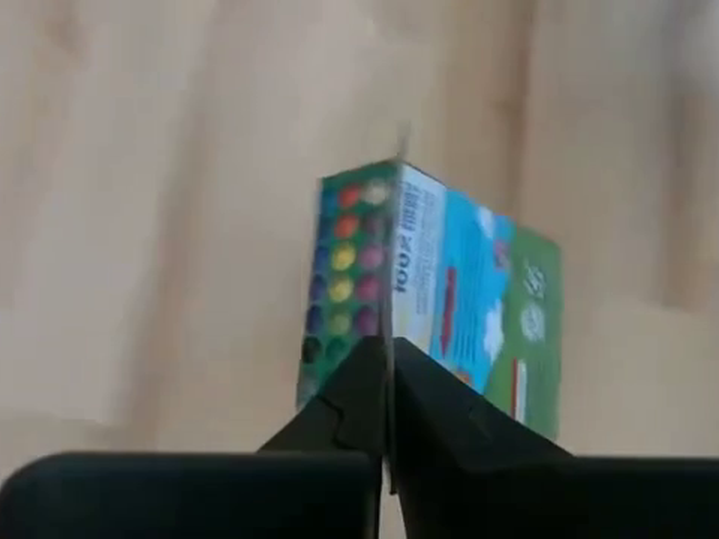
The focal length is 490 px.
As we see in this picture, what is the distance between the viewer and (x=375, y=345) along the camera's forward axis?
0.099 m

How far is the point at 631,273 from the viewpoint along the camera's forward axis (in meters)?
0.210

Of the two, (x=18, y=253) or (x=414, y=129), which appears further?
(x=414, y=129)

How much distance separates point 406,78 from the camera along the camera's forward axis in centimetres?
20.5

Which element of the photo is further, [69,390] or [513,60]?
[513,60]

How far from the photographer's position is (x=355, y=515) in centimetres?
3.5

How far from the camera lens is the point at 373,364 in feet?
0.291

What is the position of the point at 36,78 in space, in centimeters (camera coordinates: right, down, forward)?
(-12.1, -7.1, 17.6)

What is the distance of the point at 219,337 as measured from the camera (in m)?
0.174

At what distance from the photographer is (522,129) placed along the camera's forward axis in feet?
0.693

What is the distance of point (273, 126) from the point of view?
190 mm

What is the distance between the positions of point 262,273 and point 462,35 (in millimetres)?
136

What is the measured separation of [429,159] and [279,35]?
0.261ft

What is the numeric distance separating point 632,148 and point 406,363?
18.8 centimetres

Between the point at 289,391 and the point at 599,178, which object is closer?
the point at 289,391

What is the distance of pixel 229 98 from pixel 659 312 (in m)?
0.200

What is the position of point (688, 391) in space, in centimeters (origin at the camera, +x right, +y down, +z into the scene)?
(13.8, 5.1, 20.6)

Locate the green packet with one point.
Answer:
(447, 301)
